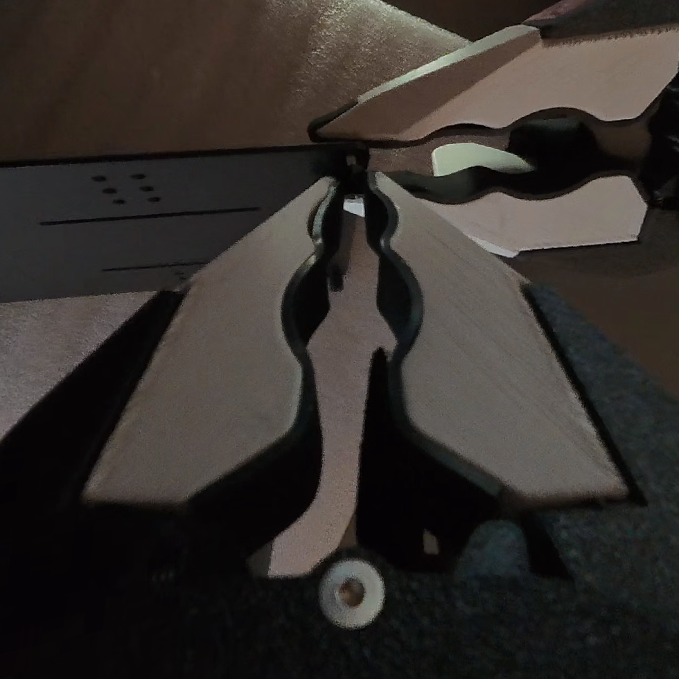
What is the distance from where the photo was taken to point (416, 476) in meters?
0.075

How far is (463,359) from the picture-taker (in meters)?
0.083

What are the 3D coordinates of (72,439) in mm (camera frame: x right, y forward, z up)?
(-33, 75, -11)

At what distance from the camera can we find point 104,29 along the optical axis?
258mm

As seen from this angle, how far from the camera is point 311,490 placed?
83 millimetres

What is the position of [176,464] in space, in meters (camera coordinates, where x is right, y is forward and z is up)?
(-0.019, 0.072, -0.014)

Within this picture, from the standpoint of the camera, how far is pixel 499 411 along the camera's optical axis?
0.249 ft

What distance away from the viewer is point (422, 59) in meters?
0.256

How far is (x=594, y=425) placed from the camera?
7.4 centimetres

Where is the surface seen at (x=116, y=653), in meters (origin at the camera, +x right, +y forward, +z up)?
(-0.019, 0.054, -0.026)

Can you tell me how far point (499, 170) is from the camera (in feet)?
0.578

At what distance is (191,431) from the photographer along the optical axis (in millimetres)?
75
